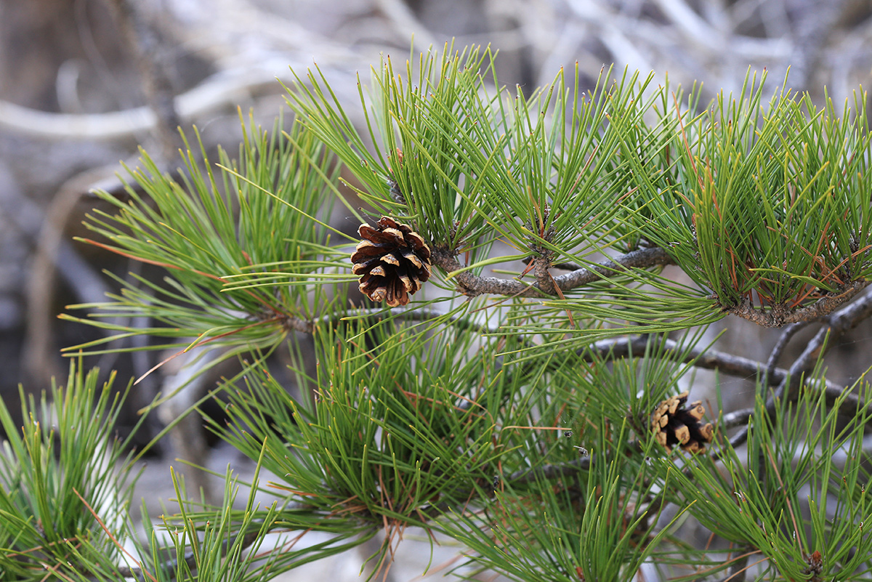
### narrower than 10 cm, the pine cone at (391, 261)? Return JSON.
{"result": true}

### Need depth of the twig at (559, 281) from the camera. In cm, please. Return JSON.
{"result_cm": 41.5}

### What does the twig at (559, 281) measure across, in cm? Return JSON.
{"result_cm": 1.1}

